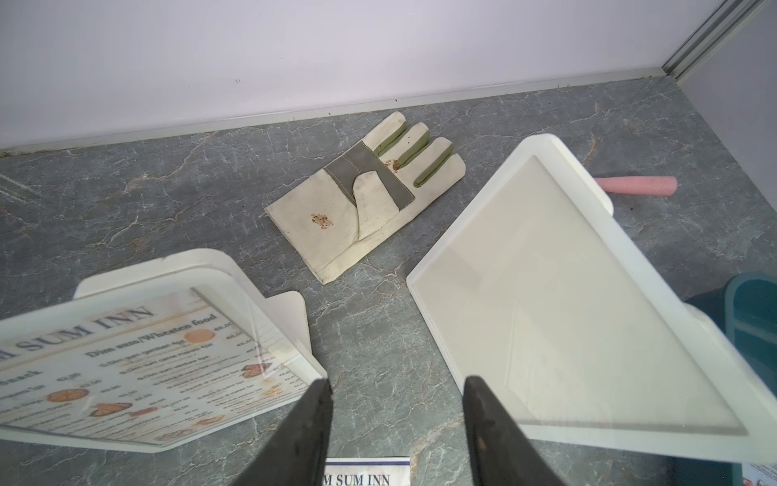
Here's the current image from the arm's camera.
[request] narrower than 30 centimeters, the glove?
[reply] yes
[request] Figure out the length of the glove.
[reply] about 25.0 centimeters
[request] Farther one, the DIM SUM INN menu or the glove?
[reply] the glove
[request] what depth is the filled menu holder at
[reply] about 13.1 centimeters
